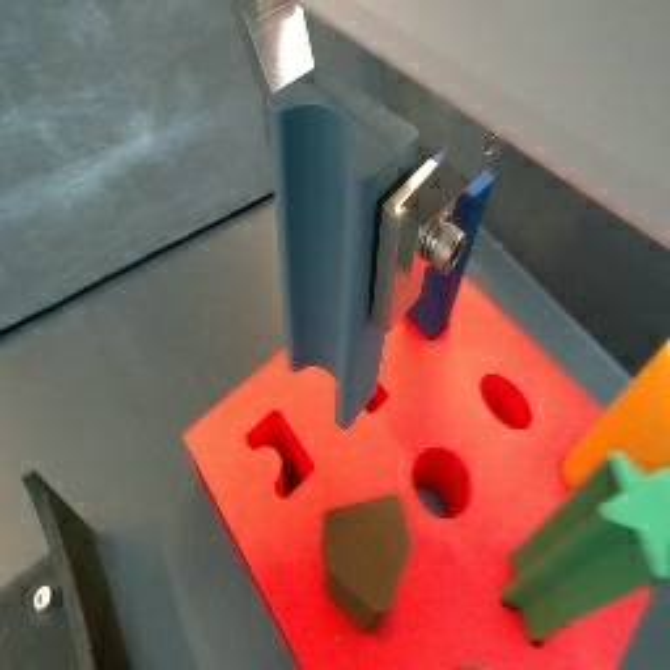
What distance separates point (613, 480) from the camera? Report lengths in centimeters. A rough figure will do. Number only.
15
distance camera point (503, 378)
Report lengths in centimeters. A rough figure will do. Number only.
29
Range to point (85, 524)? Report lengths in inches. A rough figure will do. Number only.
11
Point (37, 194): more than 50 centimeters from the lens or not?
no
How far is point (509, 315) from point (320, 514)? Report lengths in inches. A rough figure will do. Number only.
10
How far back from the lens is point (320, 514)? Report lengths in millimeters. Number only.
241
